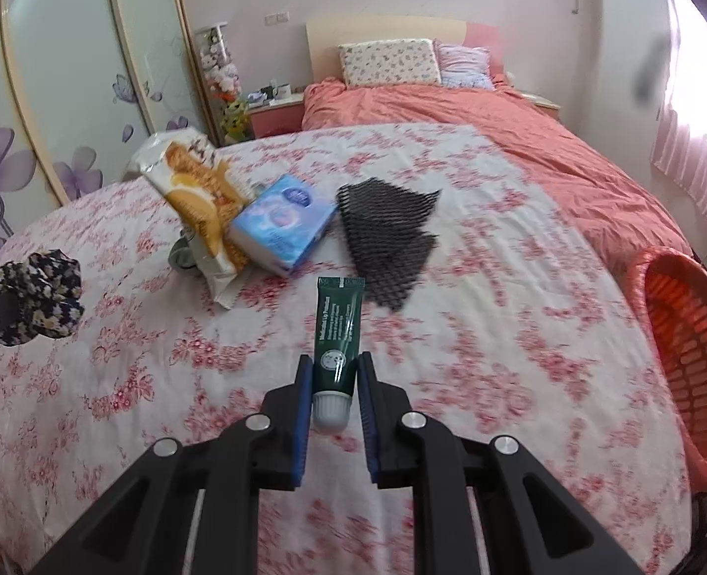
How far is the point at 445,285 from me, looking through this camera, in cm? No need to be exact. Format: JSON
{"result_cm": 19}
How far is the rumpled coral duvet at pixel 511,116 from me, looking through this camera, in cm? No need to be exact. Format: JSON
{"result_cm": 129}
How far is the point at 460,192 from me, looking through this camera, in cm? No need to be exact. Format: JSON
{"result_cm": 27}
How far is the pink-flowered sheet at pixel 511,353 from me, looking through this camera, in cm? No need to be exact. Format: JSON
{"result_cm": 16}
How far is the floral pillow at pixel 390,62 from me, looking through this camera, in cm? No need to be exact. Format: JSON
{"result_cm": 165}
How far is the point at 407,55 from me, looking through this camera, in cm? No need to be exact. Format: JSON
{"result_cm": 163}
